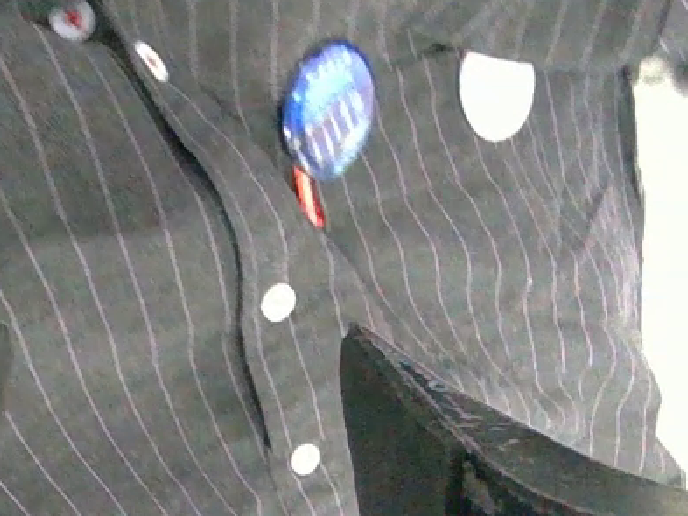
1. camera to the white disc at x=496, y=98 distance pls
About 297 millimeters
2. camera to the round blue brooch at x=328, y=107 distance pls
About 243 millimeters
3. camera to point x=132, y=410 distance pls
About 224 millimeters
